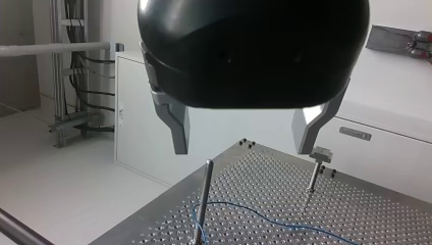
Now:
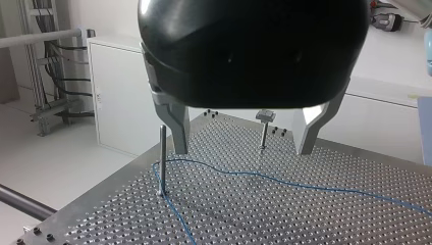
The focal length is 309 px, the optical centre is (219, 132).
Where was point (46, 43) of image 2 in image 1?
[73, 54]
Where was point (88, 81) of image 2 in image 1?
[111, 95]
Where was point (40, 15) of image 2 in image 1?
[71, 26]
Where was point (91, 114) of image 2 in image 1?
[110, 130]
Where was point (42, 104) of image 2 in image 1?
[62, 115]
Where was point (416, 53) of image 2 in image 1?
out of view
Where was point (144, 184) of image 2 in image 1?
[174, 228]
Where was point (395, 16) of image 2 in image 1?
out of view
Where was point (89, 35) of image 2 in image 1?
[117, 49]
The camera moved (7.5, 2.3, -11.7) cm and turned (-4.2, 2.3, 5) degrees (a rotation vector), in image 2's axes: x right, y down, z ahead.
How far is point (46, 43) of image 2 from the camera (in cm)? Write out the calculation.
Same point in image 1: (73, 54)
Lens distortion: small
With the camera's turn undone = (73, 54) rotated by (4.2, -2.3, -5) degrees = (47, 42)
Parallax in x = 47 - 46 = 1 px, too small to triangulate
Estimated depth ≈ 201.0 cm
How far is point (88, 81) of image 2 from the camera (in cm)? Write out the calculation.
Same point in image 1: (111, 95)
Lens distortion: small
With the camera's turn undone = (111, 95) rotated by (4.2, -2.3, -5) degrees = (92, 81)
Parallax in x = 92 - 88 = 4 px, too small to triangulate
Estimated depth ≈ 219.1 cm
